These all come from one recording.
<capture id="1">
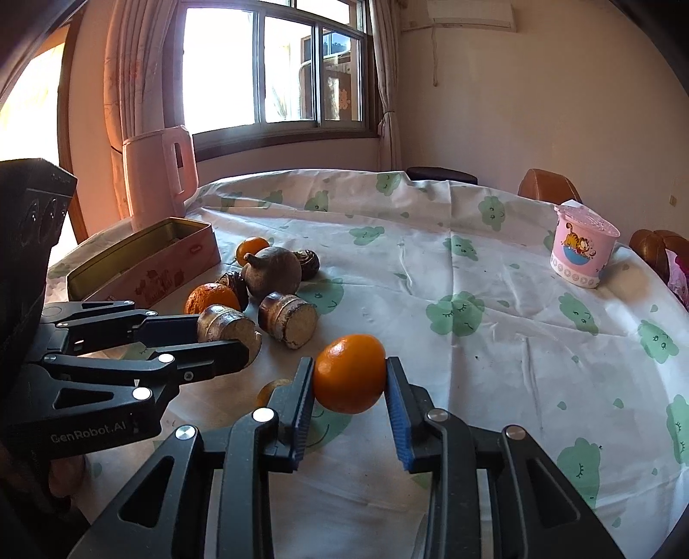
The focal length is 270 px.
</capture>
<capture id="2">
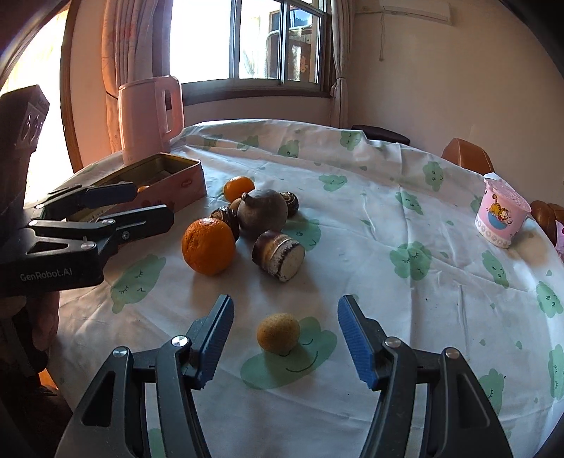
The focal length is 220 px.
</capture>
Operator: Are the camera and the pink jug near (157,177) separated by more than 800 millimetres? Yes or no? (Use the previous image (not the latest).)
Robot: No.
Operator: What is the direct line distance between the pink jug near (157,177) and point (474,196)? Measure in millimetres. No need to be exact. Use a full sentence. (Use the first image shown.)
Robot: Measured point to point, the pink jug near (157,177) and point (474,196) are 590 millimetres apart.
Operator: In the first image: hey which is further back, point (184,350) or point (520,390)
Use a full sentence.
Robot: Ranking point (184,350) and point (520,390) by depth, the farther comes out as point (520,390).
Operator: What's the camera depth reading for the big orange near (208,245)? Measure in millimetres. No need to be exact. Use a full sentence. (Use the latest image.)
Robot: From where the picture was taken, the big orange near (208,245) is about 153 millimetres away.
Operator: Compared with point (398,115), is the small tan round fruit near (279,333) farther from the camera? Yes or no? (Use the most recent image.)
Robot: No.
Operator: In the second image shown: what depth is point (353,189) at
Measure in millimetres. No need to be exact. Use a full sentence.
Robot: From the lens, point (353,189) is about 303 millimetres away.
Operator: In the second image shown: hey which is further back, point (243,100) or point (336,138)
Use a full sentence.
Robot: Ranking point (243,100) and point (336,138) by depth, the farther comes out as point (243,100).
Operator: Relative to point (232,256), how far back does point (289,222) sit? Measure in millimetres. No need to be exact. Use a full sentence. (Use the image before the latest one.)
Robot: Point (289,222) is farther from the camera than point (232,256) by 84 millimetres.
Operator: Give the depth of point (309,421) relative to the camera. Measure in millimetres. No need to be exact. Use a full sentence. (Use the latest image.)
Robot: Point (309,421) sits 91 millimetres from the camera.
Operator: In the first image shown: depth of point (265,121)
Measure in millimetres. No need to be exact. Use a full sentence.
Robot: Looking through the camera, point (265,121) is about 1276 millimetres away.
